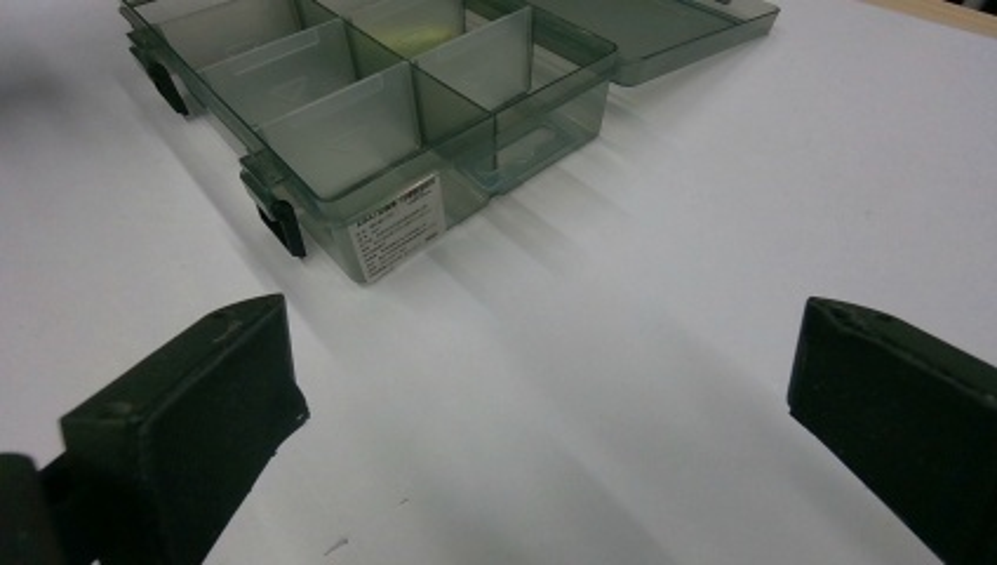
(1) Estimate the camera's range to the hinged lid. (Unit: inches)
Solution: 11.0
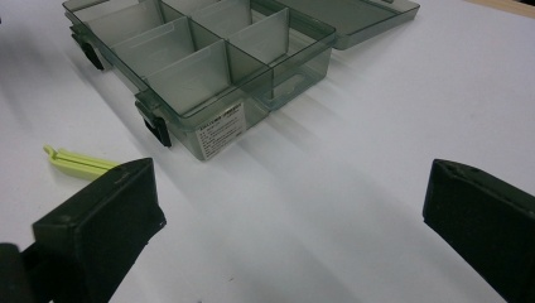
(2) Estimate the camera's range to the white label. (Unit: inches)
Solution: 6.6
